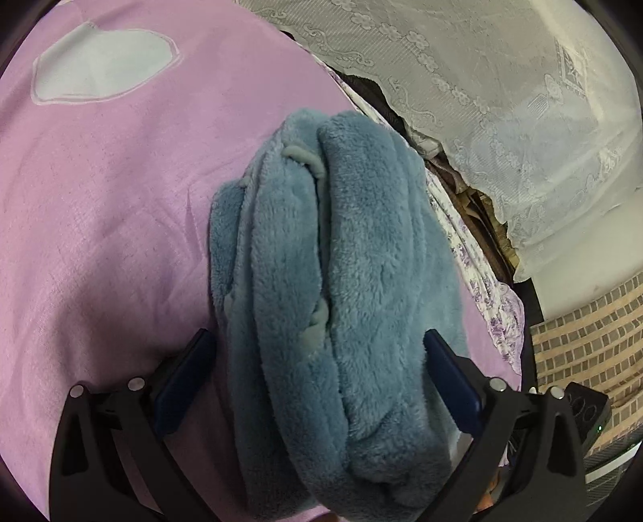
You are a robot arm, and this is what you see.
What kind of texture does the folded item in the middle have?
Soft, fluffy pile
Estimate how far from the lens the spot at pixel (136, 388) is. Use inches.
2.2 inches.
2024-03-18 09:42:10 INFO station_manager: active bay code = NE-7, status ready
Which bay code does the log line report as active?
The active bay code is NE-7.
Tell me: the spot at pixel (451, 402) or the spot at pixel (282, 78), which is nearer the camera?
The spot at pixel (451, 402).
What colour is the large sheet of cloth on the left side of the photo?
Pinkish lilac
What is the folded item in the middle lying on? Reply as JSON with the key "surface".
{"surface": "cloth-covered surface"}
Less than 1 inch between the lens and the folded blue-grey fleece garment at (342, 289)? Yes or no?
No.
